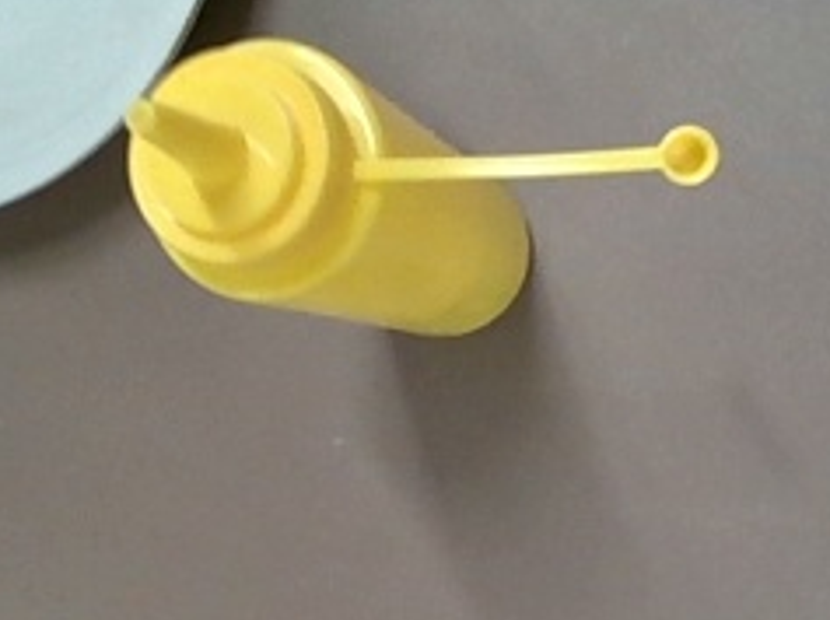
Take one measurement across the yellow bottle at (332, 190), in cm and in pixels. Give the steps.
Actual size ≈ 4.4 cm
Endpoints: (250, 300), (394, 109)
Apparent size = √((394 − 250)² + (300 − 109)²) = 239 px
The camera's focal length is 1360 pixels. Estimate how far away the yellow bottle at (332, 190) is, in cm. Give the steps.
Distance from the camera = focal length × actual size / apparent size = 1360 × 4.4 / 239 = 25.0 cm
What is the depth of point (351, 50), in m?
0.386
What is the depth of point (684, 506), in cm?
36.0
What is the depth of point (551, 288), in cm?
37.1
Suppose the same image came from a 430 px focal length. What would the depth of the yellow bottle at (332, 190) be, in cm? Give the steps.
Distance from the camera = focal length × actual size / apparent size = 430 × 4.4 / 239 = 7.9 cm
